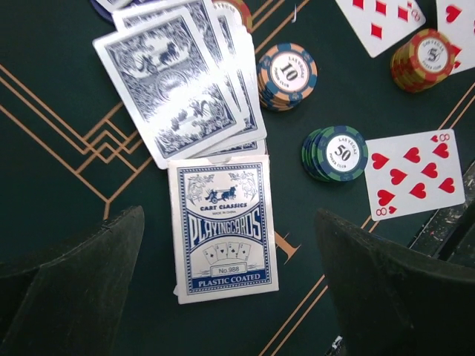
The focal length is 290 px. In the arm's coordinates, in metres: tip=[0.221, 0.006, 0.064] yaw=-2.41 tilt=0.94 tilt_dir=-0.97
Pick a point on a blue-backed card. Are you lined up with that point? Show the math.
Blue-backed card: at (162, 70)
Where the gripper would land, going straight down: (218, 211)
Offset right in the picture ≈ -0.037 m
Offset up in the picture ≈ 0.089 m
Picture right, in the arm's axes = (cos(yaw), sin(yaw)) = (cos(-2.41), sin(-2.41)) = (-0.744, -0.668)
Picture up, in the arm's axes = (-sin(yaw), cos(yaw)) = (0.668, -0.744)
Move = offset right × picture right + offset up × picture up = -0.037 × (-0.744, -0.668) + 0.089 × (0.668, -0.744) = (0.087, -0.041) m
New position = tip + move = (0.221, 0.006) + (0.087, -0.041) = (0.308, -0.035) m
Distance to move = √(0.087² + (-0.041)²) = 0.096 m
Lined up (within 0.02 m)? 0.096 ≥ 0.02, so no
